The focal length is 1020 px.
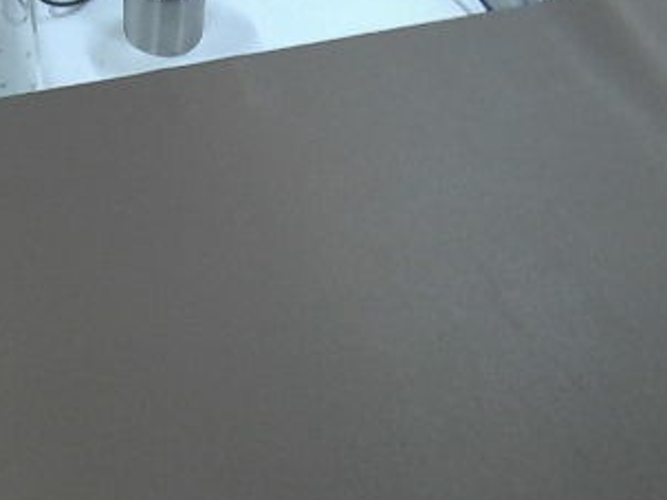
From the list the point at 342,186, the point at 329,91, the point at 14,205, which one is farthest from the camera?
the point at 329,91

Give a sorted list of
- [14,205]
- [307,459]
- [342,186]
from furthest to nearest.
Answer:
[342,186] > [14,205] > [307,459]

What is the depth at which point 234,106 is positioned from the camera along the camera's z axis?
539 millimetres

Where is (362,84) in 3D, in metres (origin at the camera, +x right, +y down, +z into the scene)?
(0.015, -0.089, 0.564)

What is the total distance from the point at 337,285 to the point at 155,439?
117 mm

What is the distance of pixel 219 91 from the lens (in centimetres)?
54.4

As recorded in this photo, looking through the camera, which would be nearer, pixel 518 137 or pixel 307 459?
pixel 307 459

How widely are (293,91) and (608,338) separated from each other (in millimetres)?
203

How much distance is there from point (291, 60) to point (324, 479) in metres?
0.248

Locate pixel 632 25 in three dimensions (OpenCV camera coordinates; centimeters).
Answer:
(16.9, -12.8, 62.1)

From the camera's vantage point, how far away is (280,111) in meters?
0.542

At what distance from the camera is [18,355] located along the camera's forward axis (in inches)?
16.83

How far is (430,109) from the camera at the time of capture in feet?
1.837

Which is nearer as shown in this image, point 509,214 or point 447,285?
point 447,285

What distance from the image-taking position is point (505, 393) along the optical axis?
18.00 inches

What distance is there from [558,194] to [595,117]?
6.4cm

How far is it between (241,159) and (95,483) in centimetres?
18.9

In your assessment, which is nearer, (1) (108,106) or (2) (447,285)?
(2) (447,285)

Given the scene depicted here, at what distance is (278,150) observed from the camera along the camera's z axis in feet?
1.723

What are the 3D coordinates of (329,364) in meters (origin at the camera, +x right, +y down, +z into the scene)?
(-0.002, 0.050, 0.451)

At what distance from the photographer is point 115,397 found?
423 millimetres

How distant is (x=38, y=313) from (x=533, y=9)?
34.6 centimetres

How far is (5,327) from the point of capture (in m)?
0.435
